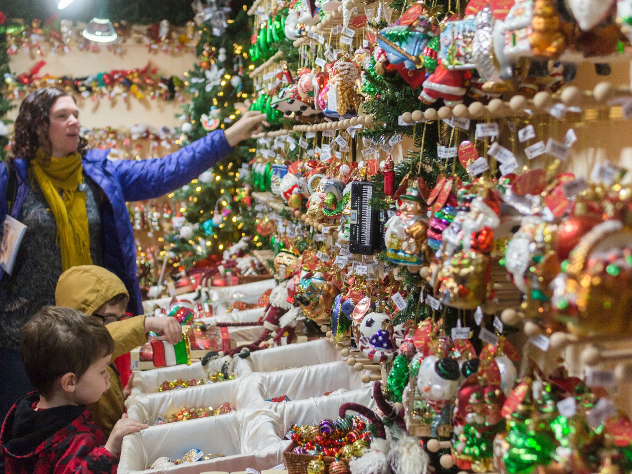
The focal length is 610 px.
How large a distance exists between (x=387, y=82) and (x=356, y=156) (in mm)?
851

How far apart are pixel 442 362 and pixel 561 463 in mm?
324

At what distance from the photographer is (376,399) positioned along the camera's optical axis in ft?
4.71

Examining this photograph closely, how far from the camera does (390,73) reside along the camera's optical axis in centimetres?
141

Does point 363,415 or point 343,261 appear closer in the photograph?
point 363,415

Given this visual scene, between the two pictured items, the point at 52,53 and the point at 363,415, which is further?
the point at 52,53

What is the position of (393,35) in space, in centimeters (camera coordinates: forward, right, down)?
(124, 16, -41)

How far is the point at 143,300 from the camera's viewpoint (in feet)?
14.4

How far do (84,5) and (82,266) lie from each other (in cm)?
371

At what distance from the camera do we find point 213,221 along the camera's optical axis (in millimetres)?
4813

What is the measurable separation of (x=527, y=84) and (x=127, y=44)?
5.00 metres

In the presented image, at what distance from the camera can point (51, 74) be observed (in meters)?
5.19

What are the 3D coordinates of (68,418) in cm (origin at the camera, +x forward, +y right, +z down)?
(171, -71, 52)

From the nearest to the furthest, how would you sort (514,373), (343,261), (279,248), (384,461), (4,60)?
(514,373) → (384,461) → (343,261) → (279,248) → (4,60)

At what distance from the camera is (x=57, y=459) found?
1655 millimetres

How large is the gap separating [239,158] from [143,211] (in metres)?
1.14

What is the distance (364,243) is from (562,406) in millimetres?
774

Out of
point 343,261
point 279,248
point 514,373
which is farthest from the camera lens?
point 279,248

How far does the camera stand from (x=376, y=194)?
1.57 metres

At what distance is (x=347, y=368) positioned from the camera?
2.34m

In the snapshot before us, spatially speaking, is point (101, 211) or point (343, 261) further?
point (101, 211)

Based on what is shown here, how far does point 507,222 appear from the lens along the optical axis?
1.03m

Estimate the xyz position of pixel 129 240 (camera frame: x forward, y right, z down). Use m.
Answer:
(2.73, -0.85, 0.02)
